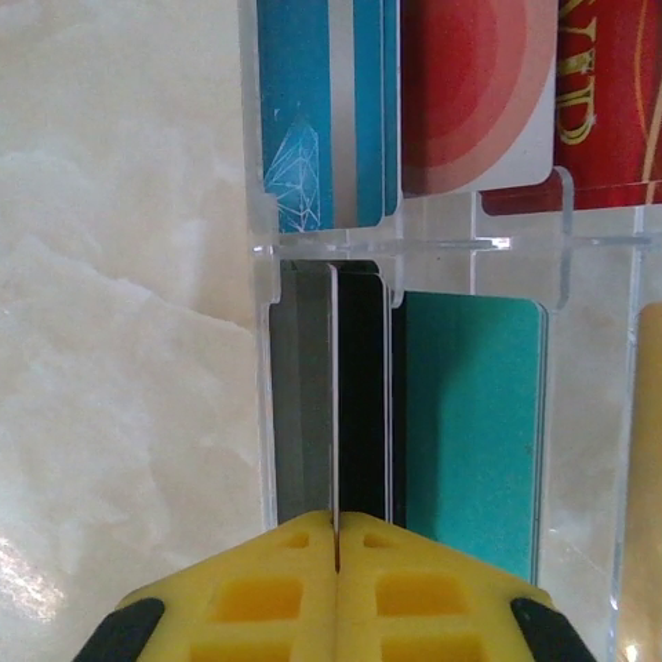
If someone meant to list the blue card at [315, 111] and the teal card at [468, 415] from right to left but mistakenly went left to right, which would they name first, the blue card at [315, 111] or the teal card at [468, 415]?
the blue card
Would lifting the red-with-white card at [482, 97] straight up in the picture leave it on the left side of the image?
no
To move the red-with-white card at [482, 97] toward the middle of the image, do I slide it right or left?
left
If the teal card at [468, 415] is pushed straight away from the blue card at [315, 111], which way does the teal card at [468, 415] slide in the image, right or left?
right
A curtain is lowered over the photo from its top edge. Which of the blue card at [315, 111] or the teal card at [468, 415] gets covered first?
the blue card
